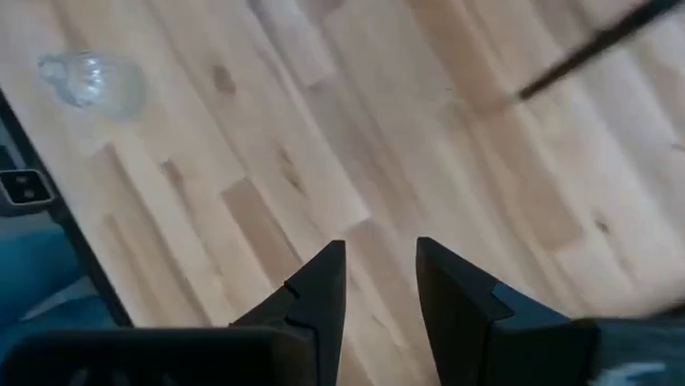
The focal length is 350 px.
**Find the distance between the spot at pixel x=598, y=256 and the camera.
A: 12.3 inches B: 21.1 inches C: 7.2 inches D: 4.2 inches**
A: 12.3 inches

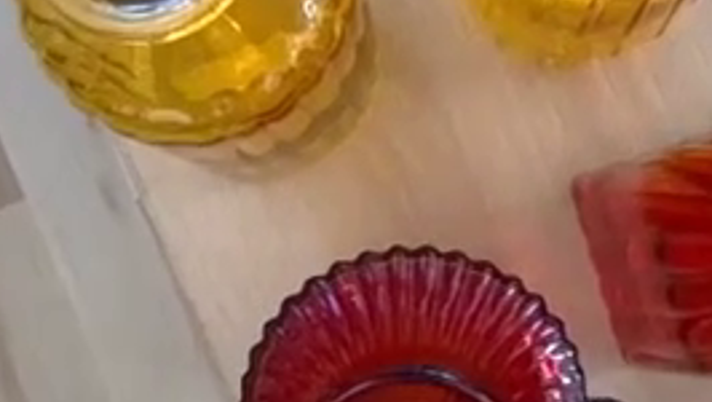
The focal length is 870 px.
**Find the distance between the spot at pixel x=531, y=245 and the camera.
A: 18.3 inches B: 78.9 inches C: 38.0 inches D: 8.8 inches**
D: 8.8 inches

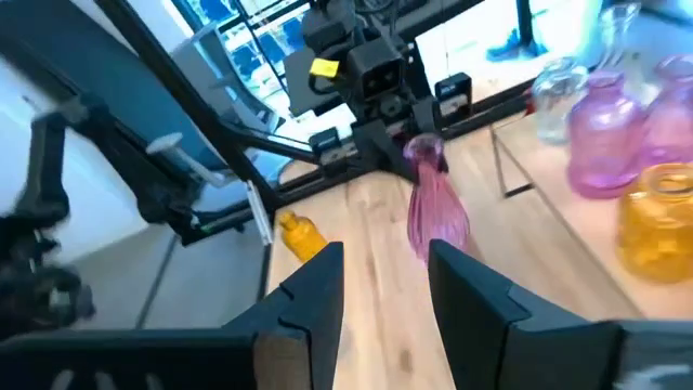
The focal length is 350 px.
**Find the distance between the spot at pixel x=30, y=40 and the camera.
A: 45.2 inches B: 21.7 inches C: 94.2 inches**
C: 94.2 inches

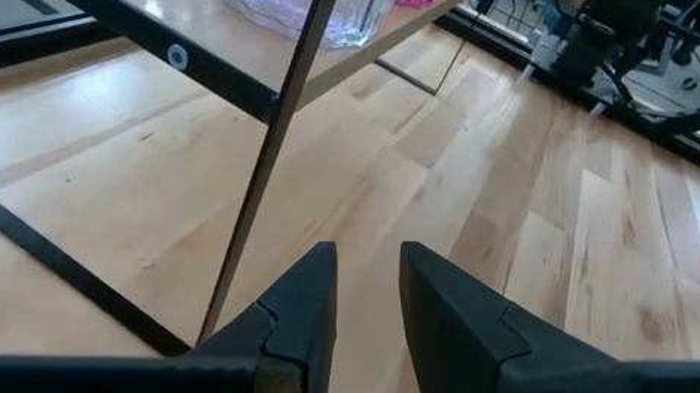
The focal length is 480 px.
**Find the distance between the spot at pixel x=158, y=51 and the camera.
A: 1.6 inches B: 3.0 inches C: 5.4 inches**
C: 5.4 inches

